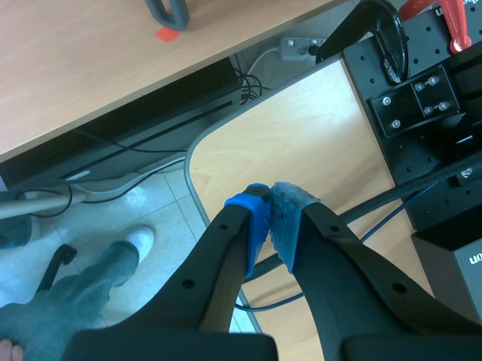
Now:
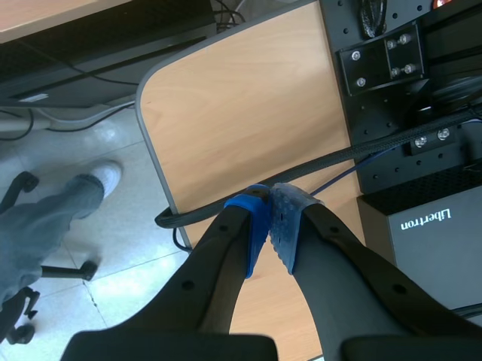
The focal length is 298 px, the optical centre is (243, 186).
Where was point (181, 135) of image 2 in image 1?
[230, 195]
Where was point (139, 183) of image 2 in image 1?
[172, 244]
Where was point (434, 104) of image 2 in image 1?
[475, 134]
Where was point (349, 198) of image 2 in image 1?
[402, 236]
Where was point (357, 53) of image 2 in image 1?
[387, 98]
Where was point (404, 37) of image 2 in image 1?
[433, 79]
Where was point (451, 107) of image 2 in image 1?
out of view
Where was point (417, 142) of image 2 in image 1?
[463, 173]
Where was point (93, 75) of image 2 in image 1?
[131, 148]
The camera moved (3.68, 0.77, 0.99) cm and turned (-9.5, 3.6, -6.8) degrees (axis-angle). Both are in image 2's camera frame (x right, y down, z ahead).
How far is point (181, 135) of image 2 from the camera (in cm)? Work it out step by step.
Same point in image 1: (230, 195)
Lens distortion: small
With the camera's turn undone = (230, 195) rotated by (9.5, -3.6, 6.8) degrees = (213, 143)
Disparity in x = 213 - 181 = 32 px
Pixels from centre = 213 - 243 = -30 px
Depth = (focal length * move right - pixels from centre * move ahead) / disparity = (298 * 3.68 - (-30) * 0.99) / 32 = (1096.64 - (-29.7)) / 32 = 1126.34 / 32 = 35.2 cm
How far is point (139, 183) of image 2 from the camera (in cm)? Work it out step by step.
Same point in image 1: (172, 244)
Lens distortion: small
With the camera's turn undone = (172, 244) rotated by (9.5, -3.6, 6.8) degrees = (150, 185)
Disparity in x = 150 - 139 = 11 px
Pixels from centre = 150 - 243 = -93 px
Depth = (focal length * move right - pixels from centre * move ahead) / disparity = (298 * 3.68 - (-93) * 0.99) / 11 = (1096.64 - (-92.07)) / 11 = 1188.71 / 11 = 108.1 cm
